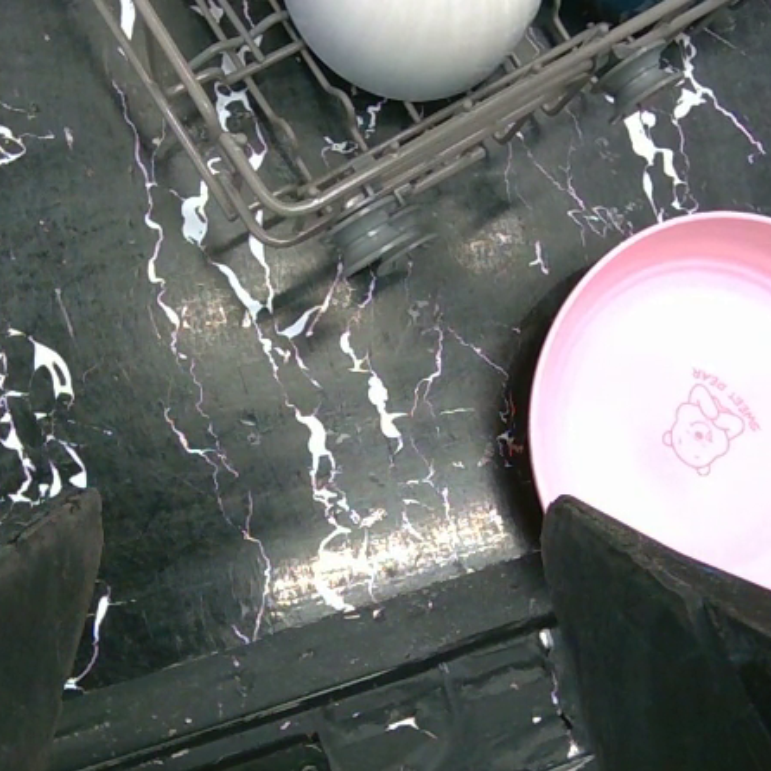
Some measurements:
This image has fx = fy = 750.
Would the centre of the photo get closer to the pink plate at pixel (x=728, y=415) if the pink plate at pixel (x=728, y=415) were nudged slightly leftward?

Yes.

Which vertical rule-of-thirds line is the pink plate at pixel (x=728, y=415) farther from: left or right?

Left.

